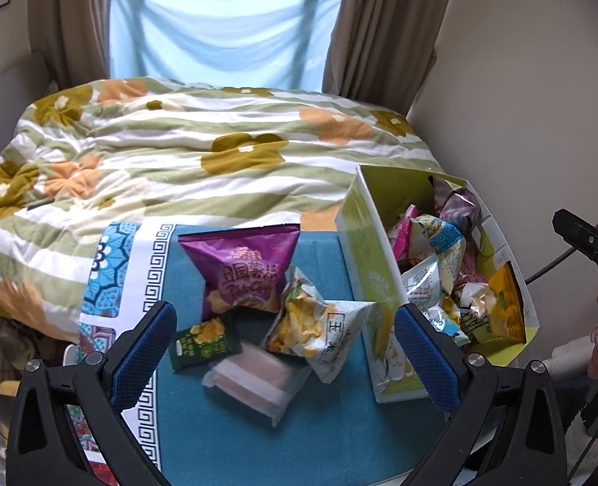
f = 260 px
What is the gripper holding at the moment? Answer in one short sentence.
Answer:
The gripper isn't holding anything.
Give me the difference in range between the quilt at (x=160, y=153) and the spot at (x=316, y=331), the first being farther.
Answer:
Roughly 46.3 cm.
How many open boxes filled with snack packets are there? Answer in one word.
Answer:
One
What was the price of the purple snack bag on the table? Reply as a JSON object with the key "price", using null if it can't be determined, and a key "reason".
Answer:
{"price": null, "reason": "The photo does not show what the bag cost."}
